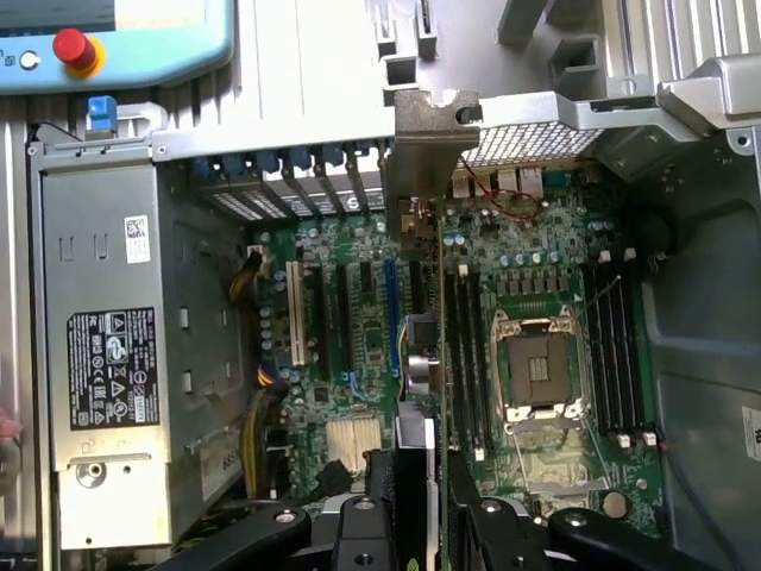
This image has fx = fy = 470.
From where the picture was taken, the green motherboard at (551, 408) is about three hundred eighty-two millimetres away.
